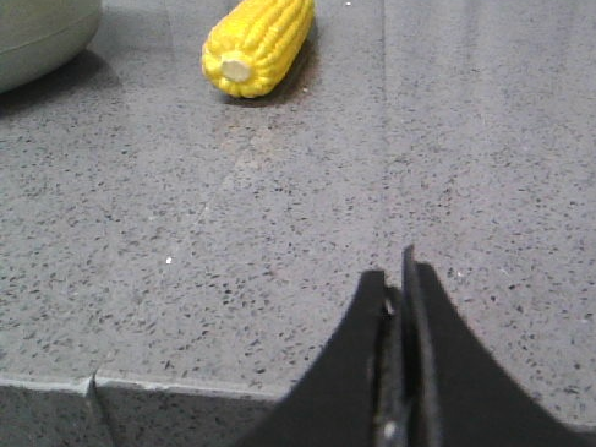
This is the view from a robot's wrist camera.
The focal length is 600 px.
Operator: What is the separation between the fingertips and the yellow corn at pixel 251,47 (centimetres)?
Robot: ~26cm.
